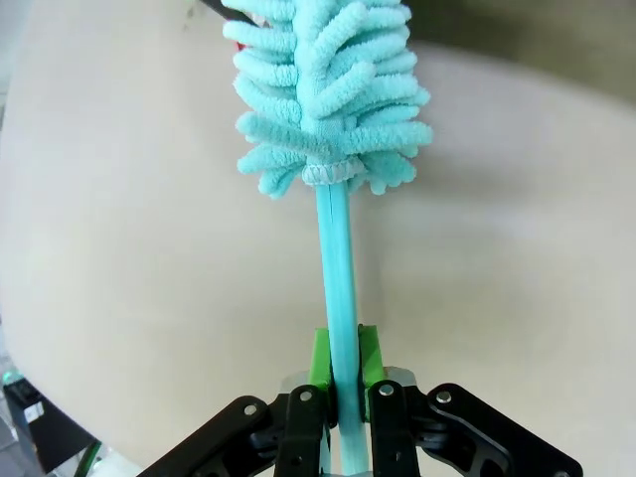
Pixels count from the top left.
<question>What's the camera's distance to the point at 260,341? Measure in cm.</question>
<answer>23 centimetres</answer>
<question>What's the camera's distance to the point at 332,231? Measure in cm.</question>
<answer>11 centimetres</answer>
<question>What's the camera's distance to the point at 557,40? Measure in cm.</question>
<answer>15 centimetres</answer>
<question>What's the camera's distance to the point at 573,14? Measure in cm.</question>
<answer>15 centimetres</answer>
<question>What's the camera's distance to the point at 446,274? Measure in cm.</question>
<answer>19 centimetres</answer>
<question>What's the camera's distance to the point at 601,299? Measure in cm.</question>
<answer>17 centimetres</answer>
